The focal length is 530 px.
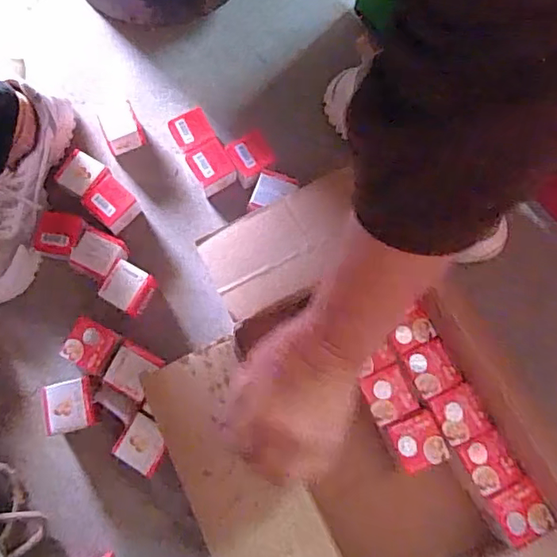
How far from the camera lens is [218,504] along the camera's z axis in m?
0.46

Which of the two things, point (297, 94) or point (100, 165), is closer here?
point (100, 165)

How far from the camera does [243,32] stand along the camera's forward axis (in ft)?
2.05

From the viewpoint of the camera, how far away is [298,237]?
49.7 cm

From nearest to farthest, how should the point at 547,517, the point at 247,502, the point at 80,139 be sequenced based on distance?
the point at 247,502, the point at 547,517, the point at 80,139

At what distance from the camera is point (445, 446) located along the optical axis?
523 millimetres

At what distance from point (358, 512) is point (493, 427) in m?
0.14

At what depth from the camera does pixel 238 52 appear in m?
0.62

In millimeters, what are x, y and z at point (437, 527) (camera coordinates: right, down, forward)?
(138, 217, 557)

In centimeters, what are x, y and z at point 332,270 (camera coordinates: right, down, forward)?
(4.5, -1.1, 48.2)

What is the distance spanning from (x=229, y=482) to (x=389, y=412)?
159mm

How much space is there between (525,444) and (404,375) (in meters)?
0.11

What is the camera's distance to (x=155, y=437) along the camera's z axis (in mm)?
501

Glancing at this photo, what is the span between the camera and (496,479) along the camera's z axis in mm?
520

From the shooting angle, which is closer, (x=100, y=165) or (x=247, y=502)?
(x=247, y=502)

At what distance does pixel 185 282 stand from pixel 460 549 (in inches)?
13.59

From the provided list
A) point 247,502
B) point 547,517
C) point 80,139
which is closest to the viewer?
point 247,502

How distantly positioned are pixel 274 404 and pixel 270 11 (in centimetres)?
48.7

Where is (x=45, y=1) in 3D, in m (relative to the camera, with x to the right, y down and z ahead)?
(-0.308, -0.366, 0.618)

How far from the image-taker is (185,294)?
1.866 ft

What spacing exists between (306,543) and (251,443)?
0.12m

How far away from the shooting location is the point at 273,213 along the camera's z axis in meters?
0.51

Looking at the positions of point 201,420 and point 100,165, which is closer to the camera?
point 201,420
